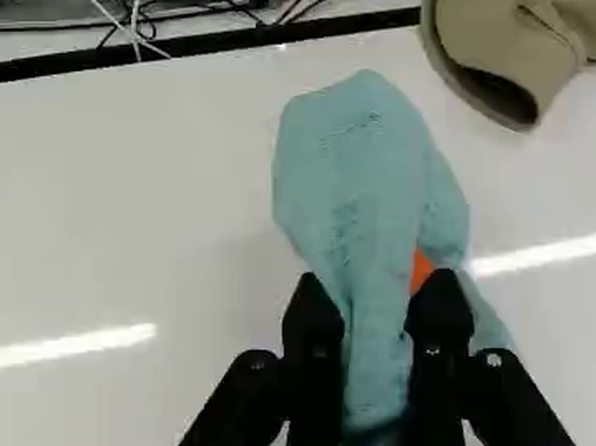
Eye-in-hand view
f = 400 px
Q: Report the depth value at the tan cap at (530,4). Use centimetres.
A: 32.8 centimetres or so.
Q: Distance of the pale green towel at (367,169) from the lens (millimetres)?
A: 127 millimetres, roughly.
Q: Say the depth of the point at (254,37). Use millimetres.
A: The point at (254,37) sits about 411 millimetres away.
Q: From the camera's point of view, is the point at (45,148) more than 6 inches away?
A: yes
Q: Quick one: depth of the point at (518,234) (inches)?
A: It's 9.8 inches away.
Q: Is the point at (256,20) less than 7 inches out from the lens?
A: no
